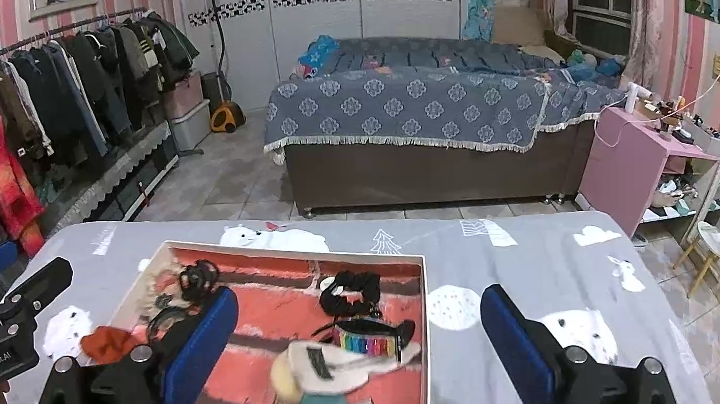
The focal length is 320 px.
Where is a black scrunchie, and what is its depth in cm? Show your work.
Pixel: (366, 282)
Edges: (320, 295), (379, 293)
Apparent size = sqrt((379 - 320)^2 + (295 - 293)^2) = 59 px
True size: about 5.9 cm
Depth = focal length * true size / apparent size = 320 * 5.9 / 59 = 32.0 cm
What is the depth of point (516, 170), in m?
1.45
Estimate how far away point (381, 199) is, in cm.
156.6
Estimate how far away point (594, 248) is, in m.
0.32
